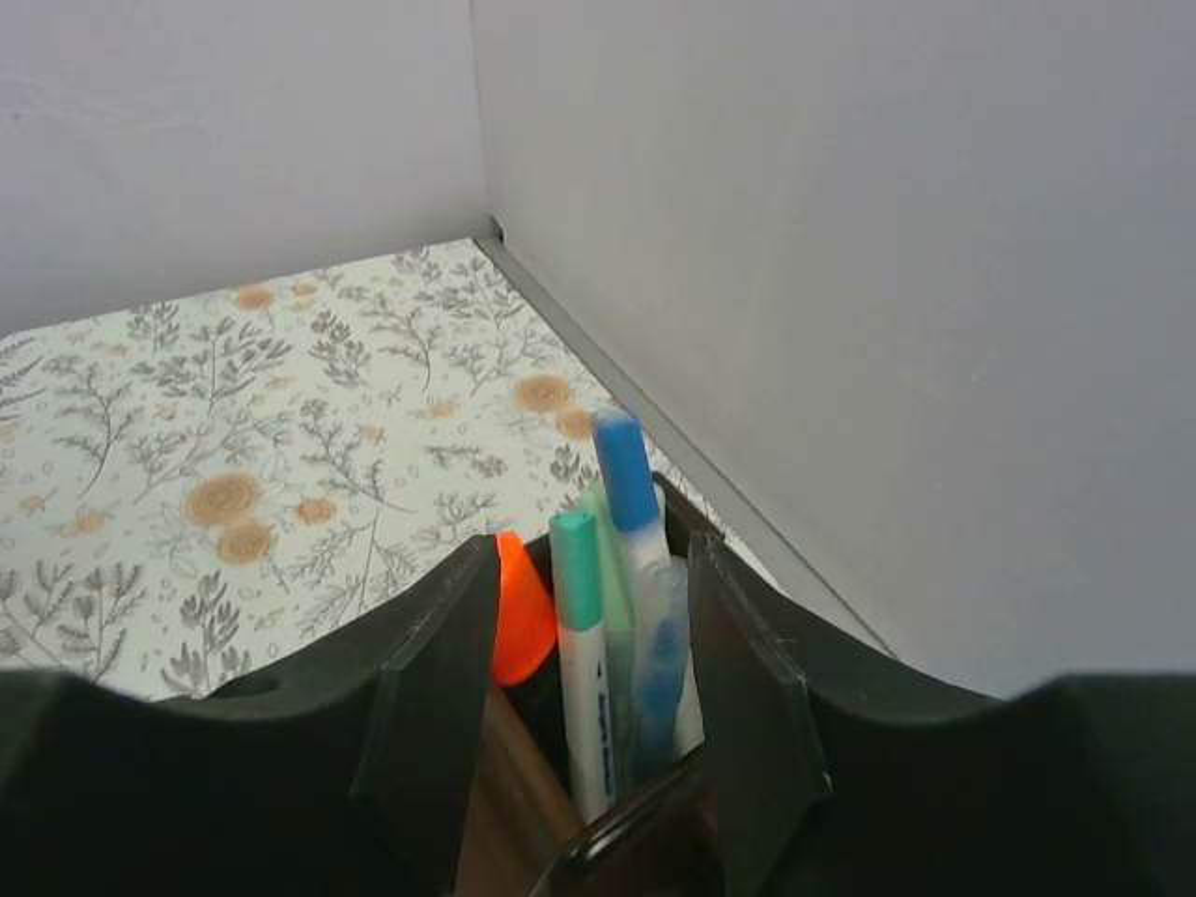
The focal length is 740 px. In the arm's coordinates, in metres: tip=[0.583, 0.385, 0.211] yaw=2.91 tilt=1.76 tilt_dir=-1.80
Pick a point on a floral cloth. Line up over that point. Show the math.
Floral cloth: pixel (238, 466)
Going straight down, the gripper lands at: (582, 721)
Offset right in the picture ≈ -0.203 m
Offset up in the picture ≈ 0.223 m
Picture right, in the arm's axes = (cos(yaw), sin(yaw)) = (cos(2.91), sin(2.91)) = (-0.973, 0.230)
Picture up, in the arm's axes = (-sin(yaw), cos(yaw)) = (-0.230, -0.973)
Move = offset right × picture right + offset up × picture up = -0.203 × (-0.973, 0.230) + 0.223 × (-0.230, -0.973) = (0.146, -0.264) m
New position = tip + move = (0.583, 0.385) + (0.146, -0.264) = (0.729, 0.121) m
Distance to move = √(0.146² + (-0.264)²) = 0.302 m
Lined up before the move (within 0.02 m)? 0.302 ≥ 0.02, so no
